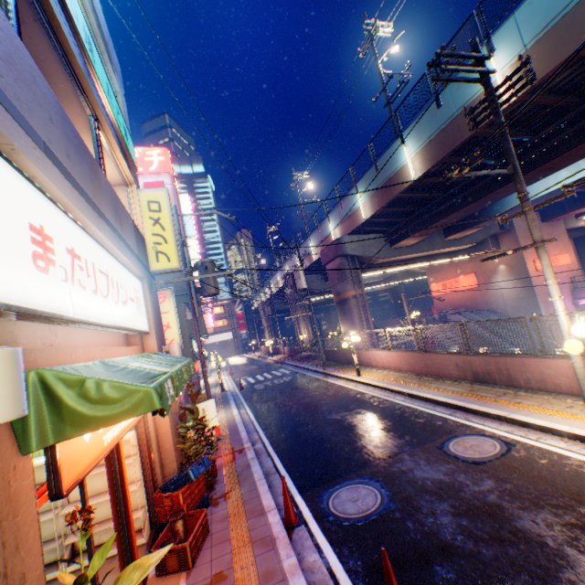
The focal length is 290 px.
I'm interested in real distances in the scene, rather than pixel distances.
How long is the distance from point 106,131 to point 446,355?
13.1 m

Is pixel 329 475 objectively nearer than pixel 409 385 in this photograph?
Yes

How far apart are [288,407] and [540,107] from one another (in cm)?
1586

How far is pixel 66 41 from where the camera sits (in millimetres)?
4445

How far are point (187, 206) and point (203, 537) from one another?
44874 millimetres

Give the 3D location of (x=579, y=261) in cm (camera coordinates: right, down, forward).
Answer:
(3300, -353, 3369)

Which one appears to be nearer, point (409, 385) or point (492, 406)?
point (492, 406)

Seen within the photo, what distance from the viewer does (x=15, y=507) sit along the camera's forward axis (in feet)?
6.87

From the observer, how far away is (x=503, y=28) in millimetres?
9898

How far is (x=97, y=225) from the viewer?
4.18 metres

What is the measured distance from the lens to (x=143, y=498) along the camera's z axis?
20.0 feet

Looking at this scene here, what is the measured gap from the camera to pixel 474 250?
1075 inches

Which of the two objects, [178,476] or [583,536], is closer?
[583,536]

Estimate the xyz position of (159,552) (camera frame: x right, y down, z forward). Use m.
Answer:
(-1.19, 2.33, 2.62)

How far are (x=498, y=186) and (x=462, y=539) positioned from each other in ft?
50.5

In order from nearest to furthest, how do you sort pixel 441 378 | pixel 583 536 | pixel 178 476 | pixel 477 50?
1. pixel 583 536
2. pixel 178 476
3. pixel 477 50
4. pixel 441 378

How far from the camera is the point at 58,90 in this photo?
5.18 m

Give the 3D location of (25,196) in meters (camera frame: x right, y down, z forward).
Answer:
(-2.42, -0.87, 2.65)

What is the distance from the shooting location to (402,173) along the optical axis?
1561cm

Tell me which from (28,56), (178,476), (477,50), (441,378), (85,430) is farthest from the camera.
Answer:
(441,378)

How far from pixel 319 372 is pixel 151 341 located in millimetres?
15365

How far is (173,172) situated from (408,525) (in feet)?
159

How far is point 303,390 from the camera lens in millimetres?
16484
